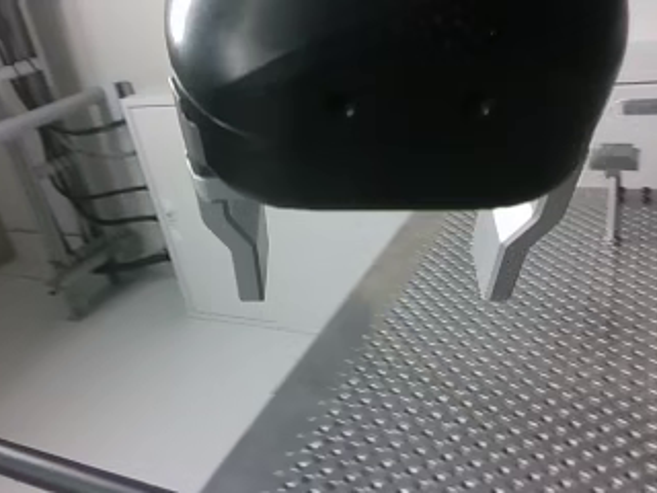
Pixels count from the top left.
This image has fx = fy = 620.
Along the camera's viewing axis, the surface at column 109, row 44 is 1.95 m out.
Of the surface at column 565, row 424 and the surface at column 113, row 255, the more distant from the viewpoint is the surface at column 113, row 255.
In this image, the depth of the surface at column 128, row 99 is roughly 1.73 m.
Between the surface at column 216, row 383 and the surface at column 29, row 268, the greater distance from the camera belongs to the surface at column 29, row 268.
